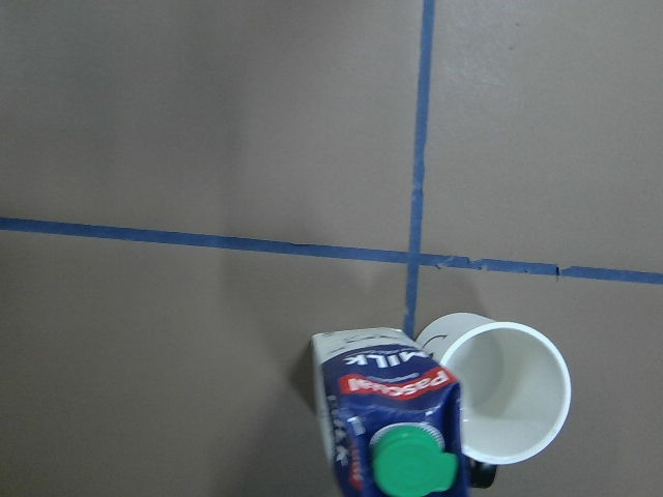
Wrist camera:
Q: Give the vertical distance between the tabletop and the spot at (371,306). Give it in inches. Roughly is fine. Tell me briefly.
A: Relative to the tabletop, the height of the spot at (371,306) is 0 in.
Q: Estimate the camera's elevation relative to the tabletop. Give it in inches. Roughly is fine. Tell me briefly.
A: The lens's height over the tabletop is 16 in.
